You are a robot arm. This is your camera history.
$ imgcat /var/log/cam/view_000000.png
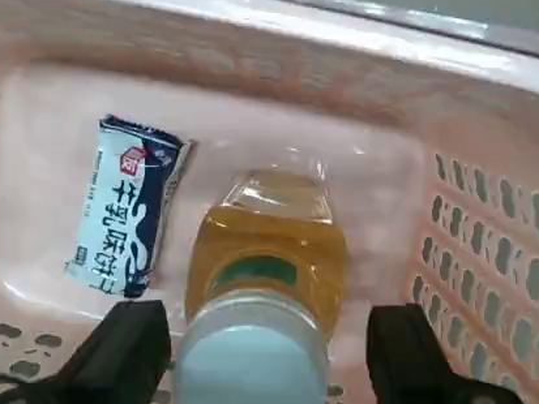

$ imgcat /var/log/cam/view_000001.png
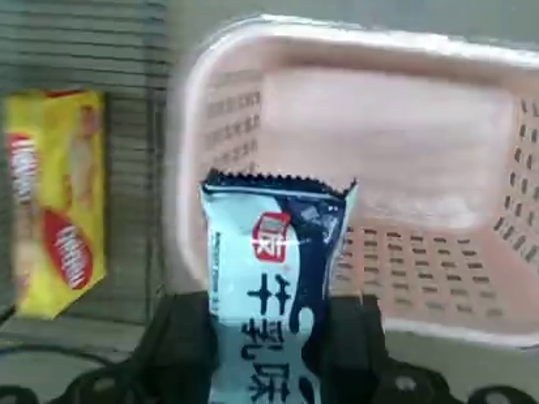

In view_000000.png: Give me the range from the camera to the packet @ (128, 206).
~0.257 meters.
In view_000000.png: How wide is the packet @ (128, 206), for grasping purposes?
~0.040 meters.
